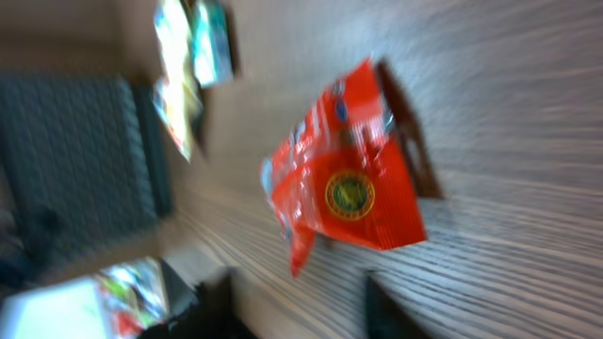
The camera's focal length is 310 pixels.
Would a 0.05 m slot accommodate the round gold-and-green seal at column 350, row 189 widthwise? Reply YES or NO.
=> YES
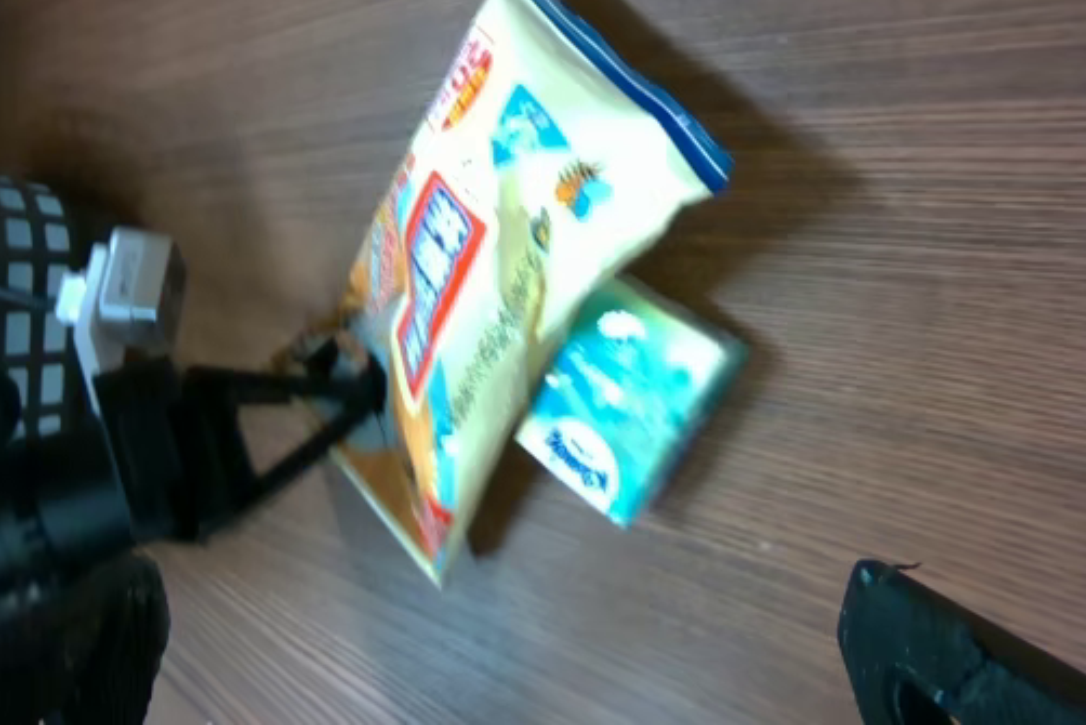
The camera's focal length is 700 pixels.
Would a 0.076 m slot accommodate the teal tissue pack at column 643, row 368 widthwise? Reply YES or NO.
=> YES
